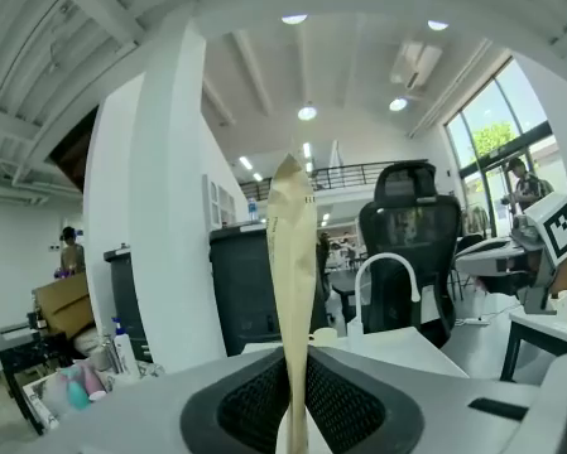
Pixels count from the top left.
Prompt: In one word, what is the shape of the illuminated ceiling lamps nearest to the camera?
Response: Round

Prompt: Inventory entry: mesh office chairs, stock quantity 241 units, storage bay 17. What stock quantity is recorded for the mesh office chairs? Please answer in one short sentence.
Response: The recorded stock quantity is 241 units.

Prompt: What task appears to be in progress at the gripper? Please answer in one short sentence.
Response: The gripper appears to be holding or handling a long, narrow, tan paper-like item.

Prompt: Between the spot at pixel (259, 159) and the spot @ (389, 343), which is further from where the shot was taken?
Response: spot at pixel (259, 159)

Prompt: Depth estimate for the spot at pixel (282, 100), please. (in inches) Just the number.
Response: 230

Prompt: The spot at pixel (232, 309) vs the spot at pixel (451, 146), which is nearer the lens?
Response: spot at pixel (232, 309)

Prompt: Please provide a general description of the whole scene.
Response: The photo shows a bright, high-ceilinged indoor workspace with white walls and an upper level behind a railing. A black mesh office chair stands behind a pale work surface, and tall windows are on the right. People are visible on both sides of the room, and assorted bottles and a cardboard box are on the left.

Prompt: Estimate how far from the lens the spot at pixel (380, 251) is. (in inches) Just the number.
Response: 27

